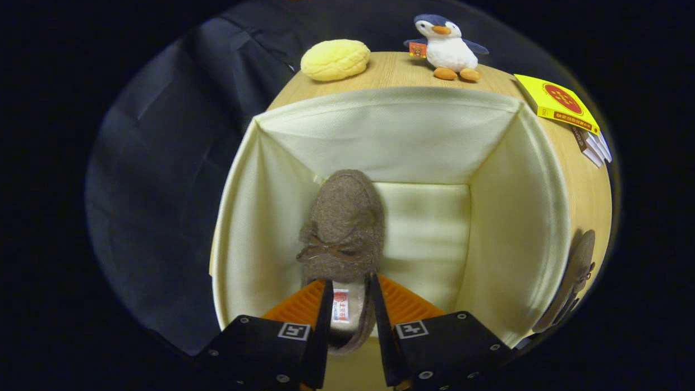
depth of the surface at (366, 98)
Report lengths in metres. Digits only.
0.095
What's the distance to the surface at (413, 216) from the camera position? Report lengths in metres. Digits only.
0.199
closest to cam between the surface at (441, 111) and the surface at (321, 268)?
surface at (441, 111)
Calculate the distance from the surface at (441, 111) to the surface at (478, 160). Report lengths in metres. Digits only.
0.078
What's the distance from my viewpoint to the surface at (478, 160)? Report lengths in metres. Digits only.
0.136
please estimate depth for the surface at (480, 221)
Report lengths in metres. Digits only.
0.150
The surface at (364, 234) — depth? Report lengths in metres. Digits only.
0.149
